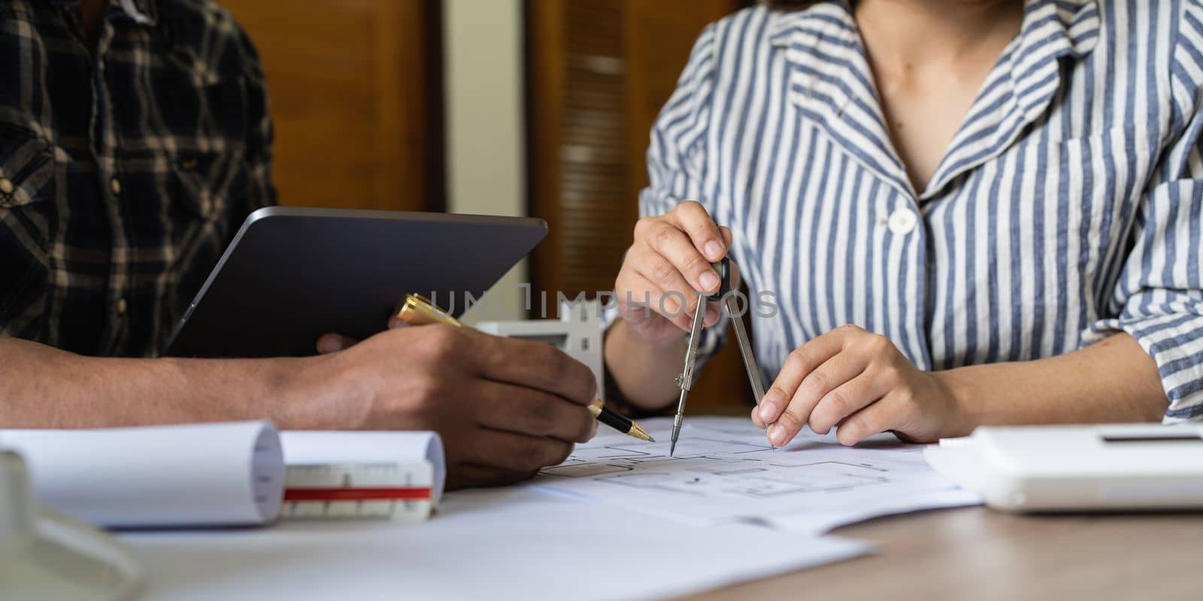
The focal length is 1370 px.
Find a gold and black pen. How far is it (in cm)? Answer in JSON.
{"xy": [433, 314], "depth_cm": 62.9}
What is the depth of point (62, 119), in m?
0.85
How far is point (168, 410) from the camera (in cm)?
55.7
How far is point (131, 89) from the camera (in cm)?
90.0
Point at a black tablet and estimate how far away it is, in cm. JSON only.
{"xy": [340, 276], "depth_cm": 65.1}
